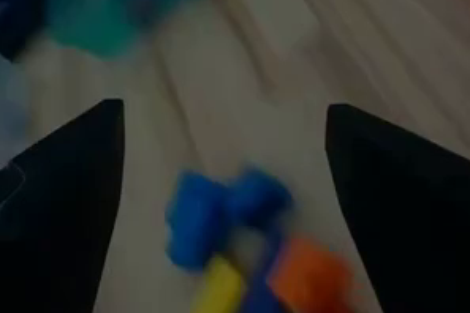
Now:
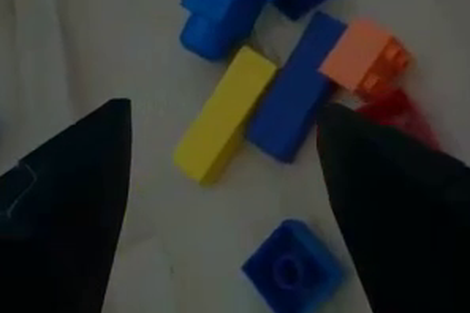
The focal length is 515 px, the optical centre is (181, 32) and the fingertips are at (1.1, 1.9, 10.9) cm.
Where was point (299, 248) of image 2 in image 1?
out of view
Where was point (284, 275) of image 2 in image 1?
out of view
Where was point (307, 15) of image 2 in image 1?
[270, 228]
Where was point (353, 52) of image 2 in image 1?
[293, 273]
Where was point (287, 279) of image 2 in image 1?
out of view
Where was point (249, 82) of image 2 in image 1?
[221, 294]
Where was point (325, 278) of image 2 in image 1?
out of view
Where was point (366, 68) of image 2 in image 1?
[307, 293]
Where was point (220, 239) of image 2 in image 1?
out of view
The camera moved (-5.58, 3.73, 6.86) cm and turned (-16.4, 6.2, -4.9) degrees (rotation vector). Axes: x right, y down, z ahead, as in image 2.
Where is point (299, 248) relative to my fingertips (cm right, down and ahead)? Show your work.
Match in image 1: out of view, so can't triangulate
Estimated depth ≈ 22.5 cm
Right of the camera = (x − centre x) × depth ÷ focal length = (299 − 181) × 22.5 ÷ 515 = 5.2 cm
Down from the camera = (y − centre y) × depth ÷ focal length = (248 − 32) × 22.5 ÷ 515 = 9.4 cm
From the fingertips = (right, down, depth) − fingertips = (5.2, 9.4, 22.5) − (1.1, 1.9, 10.9) = (4.1, 7.5, 11.6) cm
Between the fingers? no
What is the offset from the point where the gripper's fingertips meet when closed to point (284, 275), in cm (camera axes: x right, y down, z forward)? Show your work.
Match in image 1: out of view, so can't triangulate
Estimated depth ≈ 22.5 cm
Right of the camera = (x − centre x) × depth ÷ focal length = (284 − 181) × 22.5 ÷ 515 = 4.5 cm
Down from the camera = (y − centre y) × depth ÷ focal length = (275 − 32) × 22.5 ÷ 515 = 10.6 cm
From the fingertips = (right, down, depth) − fingertips = (4.5, 10.6, 22.5) − (1.1, 1.9, 10.9) = (3.4, 8.7, 11.6) cm
Between the fingers? no
